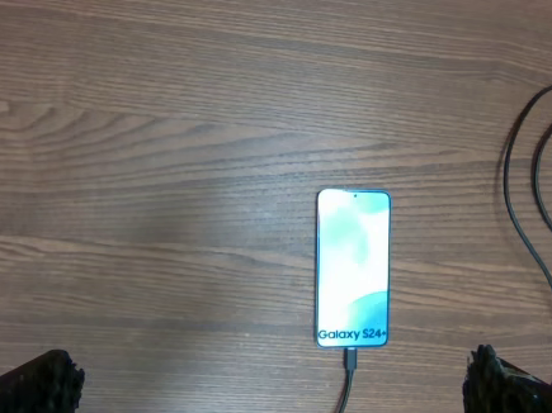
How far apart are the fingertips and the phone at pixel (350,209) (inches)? The fingertips are 13.1 inches from the phone at pixel (350,209).
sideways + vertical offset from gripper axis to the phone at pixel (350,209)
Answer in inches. To center the phone at pixel (350,209) on the tool axis, the gripper moves 2.9 inches right and 3.7 inches down.
